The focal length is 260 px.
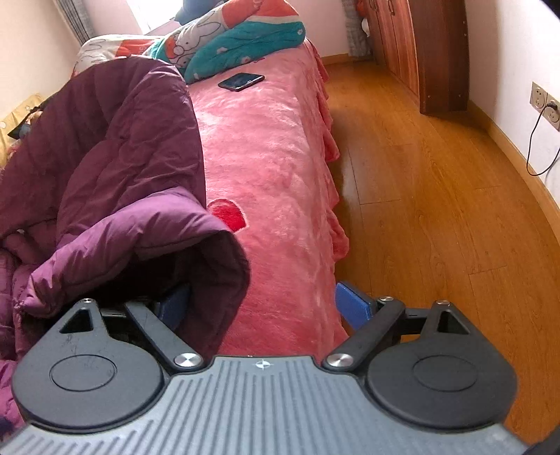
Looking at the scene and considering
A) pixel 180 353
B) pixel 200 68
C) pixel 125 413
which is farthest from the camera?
pixel 200 68

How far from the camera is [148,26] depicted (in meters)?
1.409

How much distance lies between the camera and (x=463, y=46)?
74.0 centimetres

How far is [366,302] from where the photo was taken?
102 mm

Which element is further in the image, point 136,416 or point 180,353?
point 180,353

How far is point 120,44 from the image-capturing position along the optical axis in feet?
2.345

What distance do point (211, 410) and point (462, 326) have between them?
0.260ft

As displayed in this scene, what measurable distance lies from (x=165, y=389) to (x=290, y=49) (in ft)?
2.345

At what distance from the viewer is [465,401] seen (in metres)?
0.036

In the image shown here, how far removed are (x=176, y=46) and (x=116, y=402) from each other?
852 millimetres

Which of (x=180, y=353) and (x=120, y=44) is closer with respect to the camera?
(x=180, y=353)

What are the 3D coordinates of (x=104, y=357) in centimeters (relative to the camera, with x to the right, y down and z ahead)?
(-4.5, 3.2, 5.2)

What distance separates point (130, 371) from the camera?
49 millimetres

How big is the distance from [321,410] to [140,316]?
0.216 ft

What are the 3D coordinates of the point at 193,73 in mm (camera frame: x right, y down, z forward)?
(-246, -466, 634)

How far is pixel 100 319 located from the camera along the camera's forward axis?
6.9 cm

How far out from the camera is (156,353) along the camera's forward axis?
0.207 ft

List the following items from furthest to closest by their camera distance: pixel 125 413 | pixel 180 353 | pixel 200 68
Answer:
pixel 200 68 > pixel 180 353 > pixel 125 413

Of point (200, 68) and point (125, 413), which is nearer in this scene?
point (125, 413)

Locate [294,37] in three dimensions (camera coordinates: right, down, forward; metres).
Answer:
(0.044, -0.512, 0.547)

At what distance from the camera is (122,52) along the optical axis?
709 millimetres
